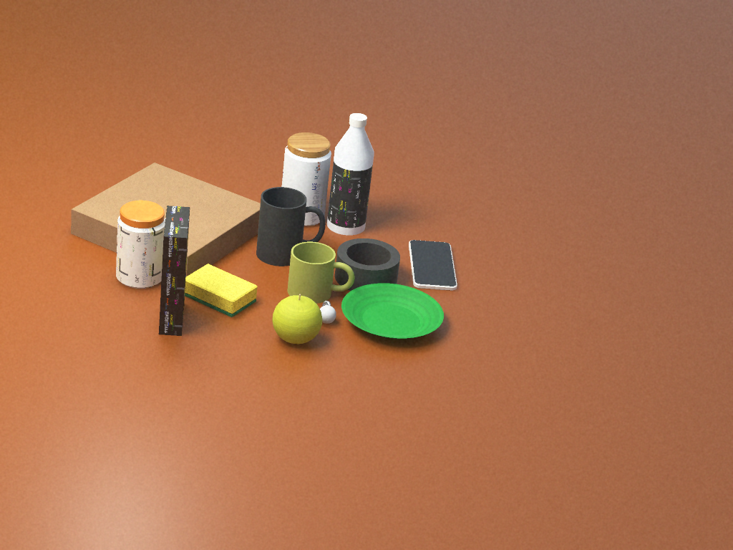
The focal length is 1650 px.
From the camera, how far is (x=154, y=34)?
3625mm

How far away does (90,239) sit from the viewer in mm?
2823

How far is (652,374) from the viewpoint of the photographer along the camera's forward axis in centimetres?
265.5

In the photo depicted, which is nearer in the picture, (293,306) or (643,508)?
(643,508)

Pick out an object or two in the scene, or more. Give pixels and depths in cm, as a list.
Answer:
- jar (308, 170): 288.8 cm
- mug (315, 271): 269.9 cm

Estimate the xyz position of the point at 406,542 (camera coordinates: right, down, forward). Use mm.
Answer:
(54, 361, 2229)

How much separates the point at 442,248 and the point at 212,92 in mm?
733

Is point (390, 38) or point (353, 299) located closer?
point (353, 299)

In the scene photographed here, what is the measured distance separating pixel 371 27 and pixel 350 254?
1.110m

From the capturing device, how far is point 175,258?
253.2 centimetres

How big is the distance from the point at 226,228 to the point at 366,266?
254 millimetres

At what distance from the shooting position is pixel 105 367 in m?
2.510

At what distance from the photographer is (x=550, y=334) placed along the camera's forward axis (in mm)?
2726

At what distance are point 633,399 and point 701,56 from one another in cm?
150.1

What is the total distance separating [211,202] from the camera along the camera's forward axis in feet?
9.482

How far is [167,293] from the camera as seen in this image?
8.408 ft

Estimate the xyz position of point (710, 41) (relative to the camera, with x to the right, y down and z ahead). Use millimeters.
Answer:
(822, -557, 3944)

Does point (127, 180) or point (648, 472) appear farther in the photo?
point (127, 180)
